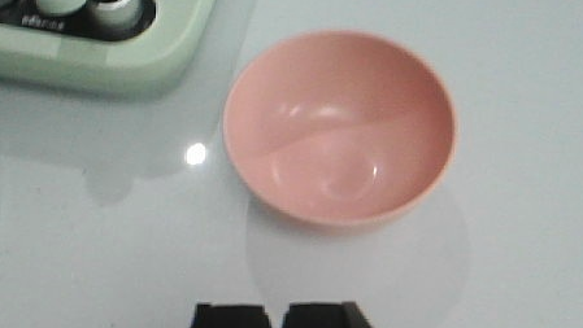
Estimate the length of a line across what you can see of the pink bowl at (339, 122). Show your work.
True span ~ 13.3 cm
Opposite edges: (223, 128), (455, 128)
Apparent span = 455 - 223 = 232 px
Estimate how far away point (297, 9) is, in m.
0.496
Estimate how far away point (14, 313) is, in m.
0.374
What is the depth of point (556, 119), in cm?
43.6
